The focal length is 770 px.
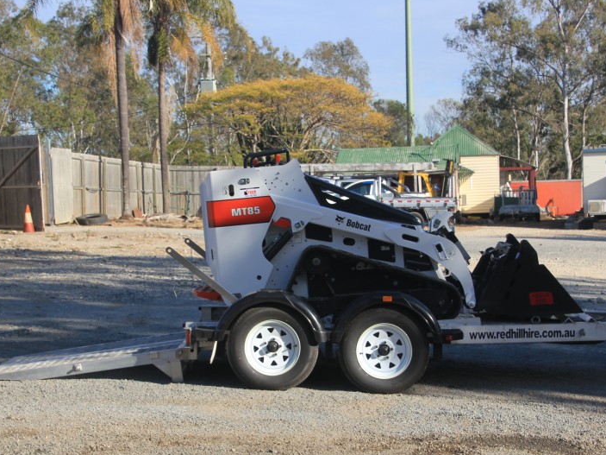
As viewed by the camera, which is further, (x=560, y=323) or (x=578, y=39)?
(x=578, y=39)

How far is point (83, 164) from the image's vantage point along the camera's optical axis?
2978 centimetres

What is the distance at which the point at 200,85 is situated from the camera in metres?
48.8

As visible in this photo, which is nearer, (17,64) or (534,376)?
(534,376)

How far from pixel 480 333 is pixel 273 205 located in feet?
6.80

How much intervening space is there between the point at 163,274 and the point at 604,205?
22676 mm

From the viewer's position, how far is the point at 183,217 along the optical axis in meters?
31.2

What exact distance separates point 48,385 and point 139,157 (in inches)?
2175

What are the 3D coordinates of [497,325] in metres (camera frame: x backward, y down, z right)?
(-6.46, 0.83, 1.64)

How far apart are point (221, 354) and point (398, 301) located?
1.60 m

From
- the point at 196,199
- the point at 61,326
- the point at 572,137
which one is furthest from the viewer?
the point at 572,137

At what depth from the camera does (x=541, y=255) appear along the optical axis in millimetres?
18127

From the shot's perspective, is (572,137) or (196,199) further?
(572,137)

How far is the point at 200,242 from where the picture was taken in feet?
71.8

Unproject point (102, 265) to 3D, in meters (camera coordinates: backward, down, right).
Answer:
(-15.09, 0.74, -3.90)

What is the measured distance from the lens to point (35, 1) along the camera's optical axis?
89.5 feet

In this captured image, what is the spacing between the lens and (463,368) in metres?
7.42

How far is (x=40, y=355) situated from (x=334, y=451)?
3.88 m

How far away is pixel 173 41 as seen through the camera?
33105 millimetres

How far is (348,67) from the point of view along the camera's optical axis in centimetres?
6428

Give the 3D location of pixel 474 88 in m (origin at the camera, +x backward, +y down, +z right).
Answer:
(-53.80, -9.75, 12.05)

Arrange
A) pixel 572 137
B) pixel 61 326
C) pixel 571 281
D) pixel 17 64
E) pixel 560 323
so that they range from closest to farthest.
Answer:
pixel 560 323
pixel 61 326
pixel 571 281
pixel 17 64
pixel 572 137

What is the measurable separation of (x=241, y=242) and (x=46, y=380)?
216 cm
